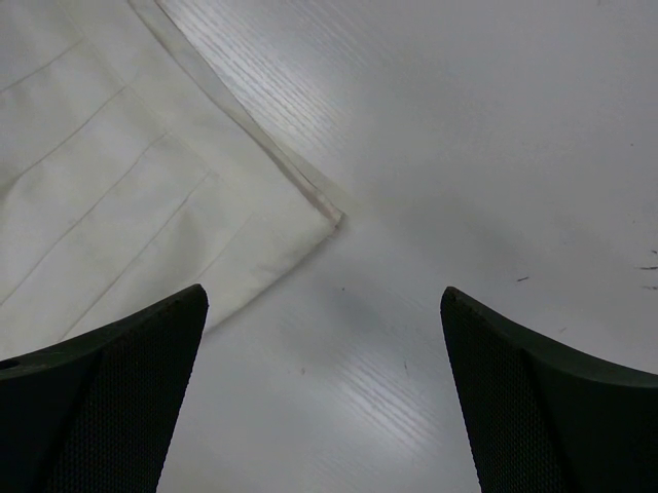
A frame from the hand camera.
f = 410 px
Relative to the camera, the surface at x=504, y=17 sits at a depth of 9 inches.
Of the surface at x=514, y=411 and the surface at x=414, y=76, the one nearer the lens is the surface at x=514, y=411.
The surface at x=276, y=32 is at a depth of 9 inches.
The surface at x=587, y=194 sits 10 inches from the camera.
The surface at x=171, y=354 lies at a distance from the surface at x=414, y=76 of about 8 inches.
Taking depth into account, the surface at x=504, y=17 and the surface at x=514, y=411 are 9 inches apart.
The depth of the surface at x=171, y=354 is 5 inches.
